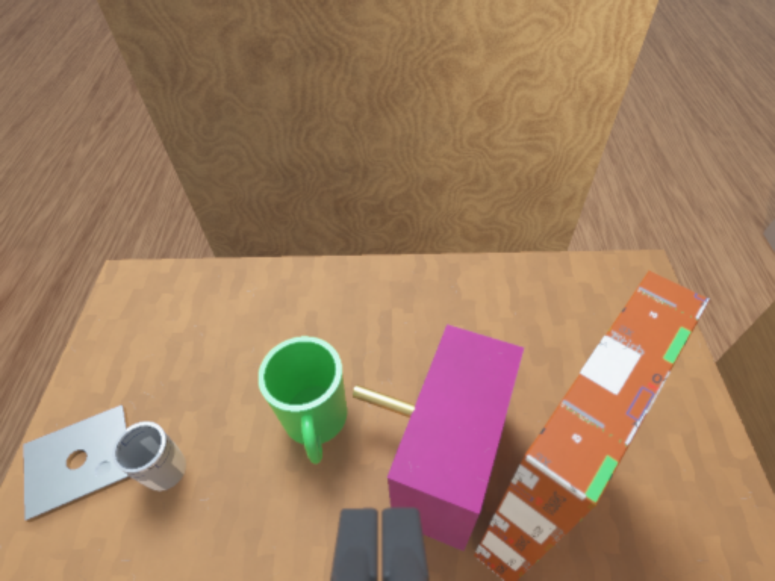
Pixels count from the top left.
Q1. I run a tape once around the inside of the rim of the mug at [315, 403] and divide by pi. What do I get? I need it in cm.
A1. Approx. 6 centimeters

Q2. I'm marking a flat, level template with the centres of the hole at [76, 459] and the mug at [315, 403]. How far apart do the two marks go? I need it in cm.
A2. Approx. 22 centimeters

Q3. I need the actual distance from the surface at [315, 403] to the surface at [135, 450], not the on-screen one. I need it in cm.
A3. Approx. 18 centimeters

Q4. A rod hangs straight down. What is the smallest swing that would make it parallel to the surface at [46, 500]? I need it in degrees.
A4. Approx. 89 deg

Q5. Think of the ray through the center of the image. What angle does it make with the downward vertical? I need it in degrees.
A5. Approx. 38 deg

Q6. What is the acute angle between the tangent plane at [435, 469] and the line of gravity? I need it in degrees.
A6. Approx. 90 deg

